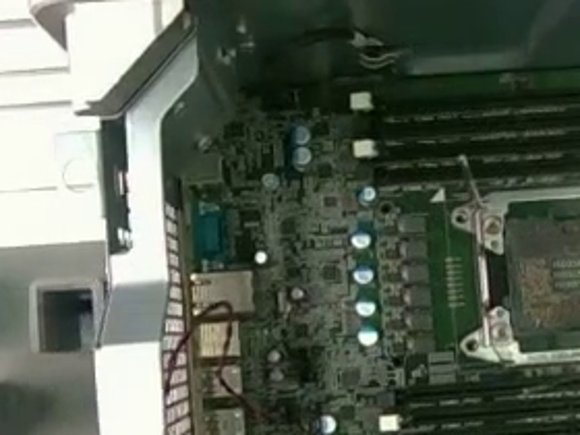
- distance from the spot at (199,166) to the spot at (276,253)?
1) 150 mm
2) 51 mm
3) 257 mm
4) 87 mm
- 2
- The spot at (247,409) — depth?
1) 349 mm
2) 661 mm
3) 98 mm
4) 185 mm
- 1
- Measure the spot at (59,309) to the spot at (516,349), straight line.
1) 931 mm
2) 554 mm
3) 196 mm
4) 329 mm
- 3
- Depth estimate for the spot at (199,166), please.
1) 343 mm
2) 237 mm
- 1
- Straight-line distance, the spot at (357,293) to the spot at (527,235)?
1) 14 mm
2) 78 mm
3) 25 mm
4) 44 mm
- 2
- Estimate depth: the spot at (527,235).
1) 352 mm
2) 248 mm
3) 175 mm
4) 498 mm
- 1
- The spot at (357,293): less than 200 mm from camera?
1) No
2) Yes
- 1
